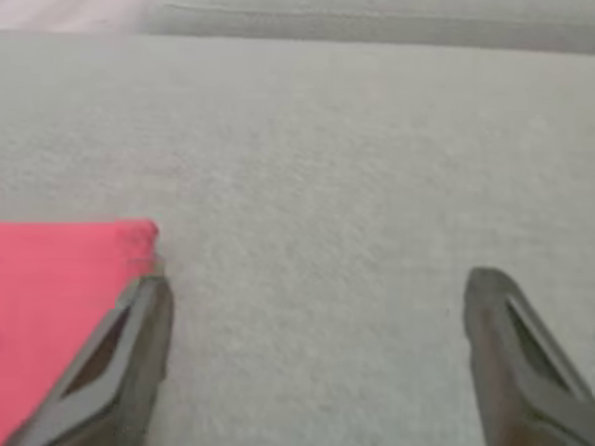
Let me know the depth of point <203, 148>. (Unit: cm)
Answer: I'd say 30.4cm.
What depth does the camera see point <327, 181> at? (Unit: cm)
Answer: Depth: 28.0cm.
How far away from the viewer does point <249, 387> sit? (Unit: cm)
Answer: Maybe 20.2cm.
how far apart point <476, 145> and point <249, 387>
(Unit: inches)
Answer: Roughly 6.0in in a straight line.
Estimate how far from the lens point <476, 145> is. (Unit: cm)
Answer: 30.3cm.
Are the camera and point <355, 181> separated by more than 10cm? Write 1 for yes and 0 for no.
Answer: 1
